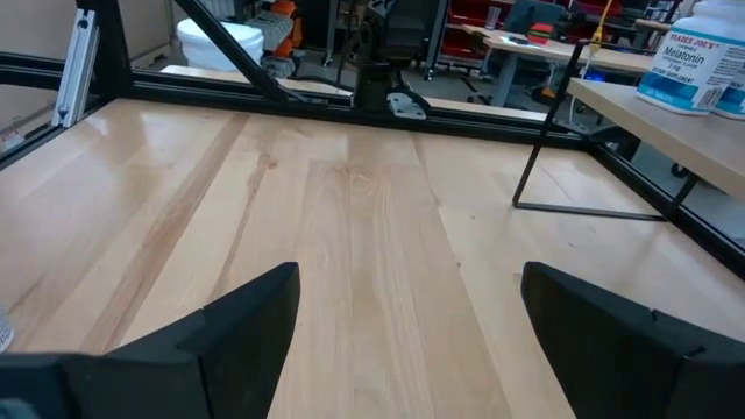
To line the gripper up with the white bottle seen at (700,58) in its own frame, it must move 6.4cm up.
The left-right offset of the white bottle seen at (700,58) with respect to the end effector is 22.9cm to the right.
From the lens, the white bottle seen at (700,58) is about 27.4cm away.
